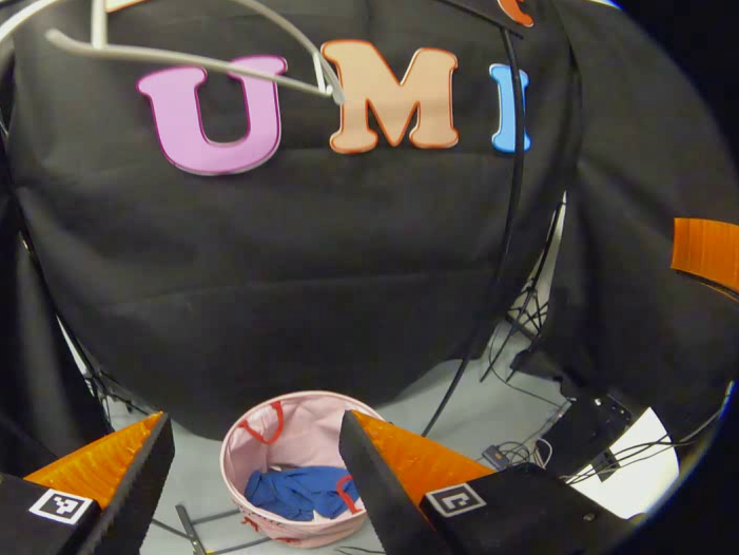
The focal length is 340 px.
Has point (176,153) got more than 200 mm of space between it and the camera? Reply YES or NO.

YES.

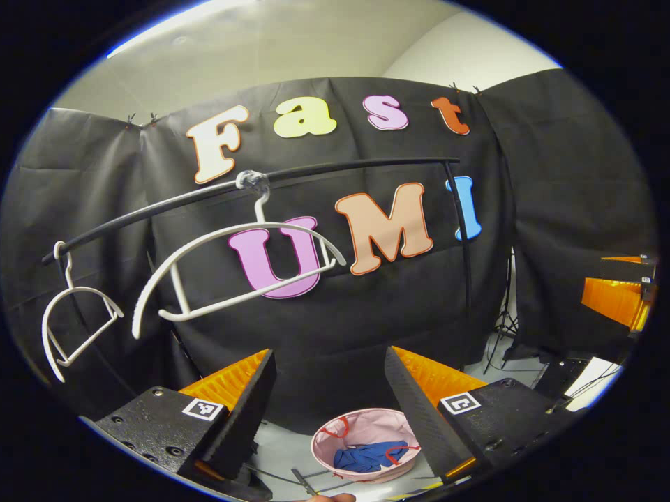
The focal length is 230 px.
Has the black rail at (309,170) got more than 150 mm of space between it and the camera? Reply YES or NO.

YES.

